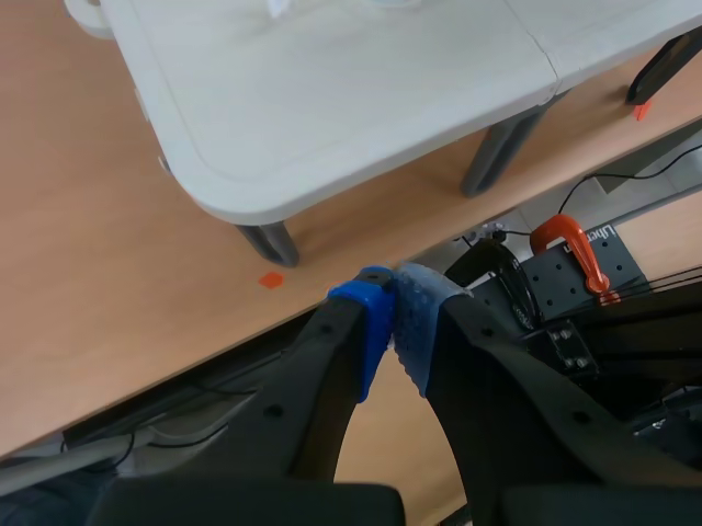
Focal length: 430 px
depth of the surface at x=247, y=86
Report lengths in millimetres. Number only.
297

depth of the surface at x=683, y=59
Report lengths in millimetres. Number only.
444

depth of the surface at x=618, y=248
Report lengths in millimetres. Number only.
481

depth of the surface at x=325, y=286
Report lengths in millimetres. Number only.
495

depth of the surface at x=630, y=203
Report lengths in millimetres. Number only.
1272

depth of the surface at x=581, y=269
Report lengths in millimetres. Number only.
475

